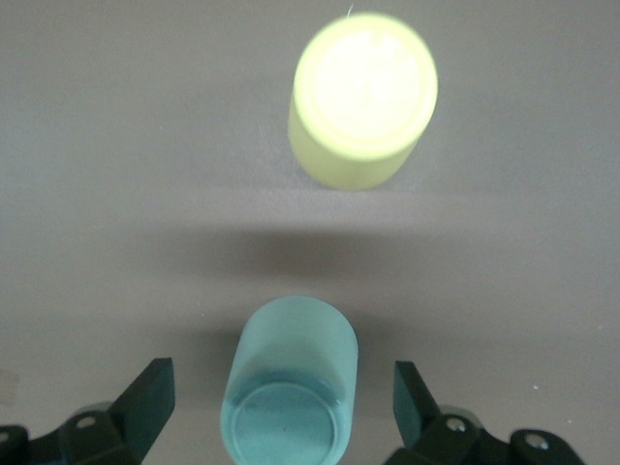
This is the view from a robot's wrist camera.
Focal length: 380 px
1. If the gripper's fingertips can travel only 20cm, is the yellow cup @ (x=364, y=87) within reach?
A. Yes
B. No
A
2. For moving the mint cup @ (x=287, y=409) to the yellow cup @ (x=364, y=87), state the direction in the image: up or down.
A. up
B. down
A
